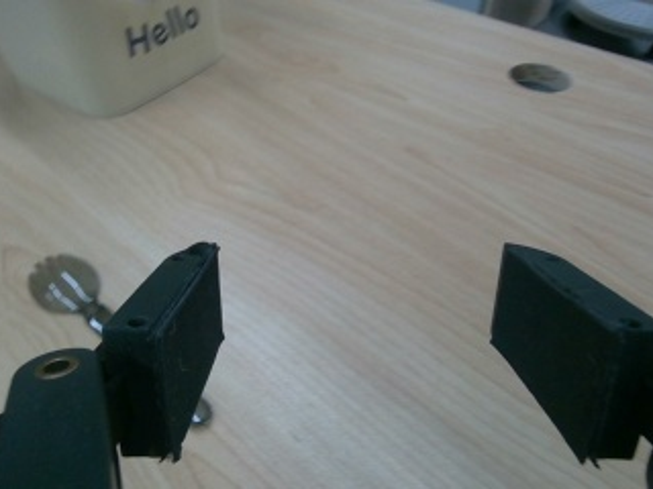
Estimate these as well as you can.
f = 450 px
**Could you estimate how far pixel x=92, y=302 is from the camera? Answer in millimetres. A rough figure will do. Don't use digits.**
two hundred twenty-eight millimetres

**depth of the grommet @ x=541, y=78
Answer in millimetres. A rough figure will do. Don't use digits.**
three hundred eighty millimetres

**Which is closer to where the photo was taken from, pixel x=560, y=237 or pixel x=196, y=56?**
pixel x=560, y=237

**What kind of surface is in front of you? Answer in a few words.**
A light wood-grain tabletop

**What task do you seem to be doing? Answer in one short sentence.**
I seem to be reaching to pick up a metal utensil from the table.

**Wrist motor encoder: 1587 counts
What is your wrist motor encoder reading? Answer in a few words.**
1587 counts

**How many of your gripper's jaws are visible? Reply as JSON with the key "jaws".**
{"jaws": 2}

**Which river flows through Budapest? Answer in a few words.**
The Danube

